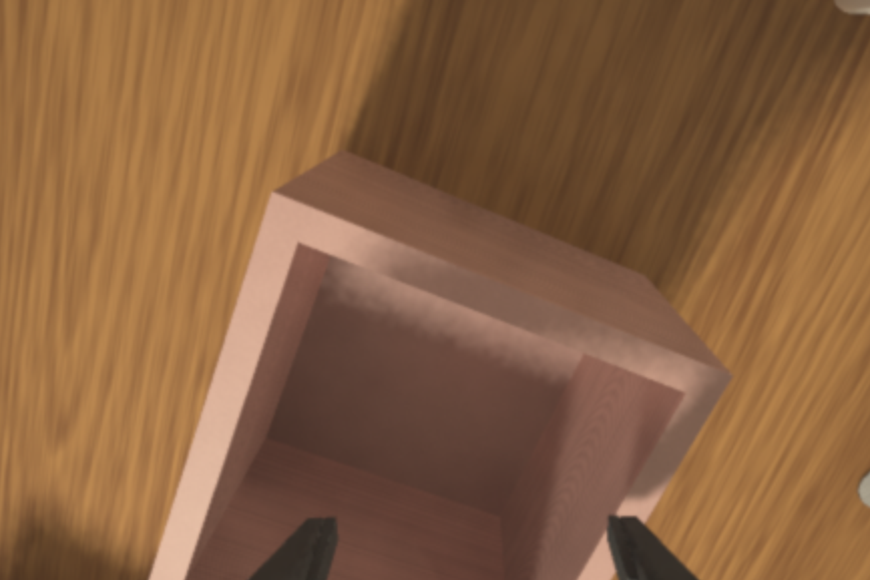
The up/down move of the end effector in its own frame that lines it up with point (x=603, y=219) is 5.3 centimeters up.
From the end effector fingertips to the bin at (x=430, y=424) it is 8.3 centimeters.
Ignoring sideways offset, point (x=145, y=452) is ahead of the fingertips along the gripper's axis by 8.2 centimeters.
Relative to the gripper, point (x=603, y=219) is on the right.
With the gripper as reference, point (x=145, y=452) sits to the left.
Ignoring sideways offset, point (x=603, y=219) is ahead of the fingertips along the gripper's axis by 8.4 centimeters.
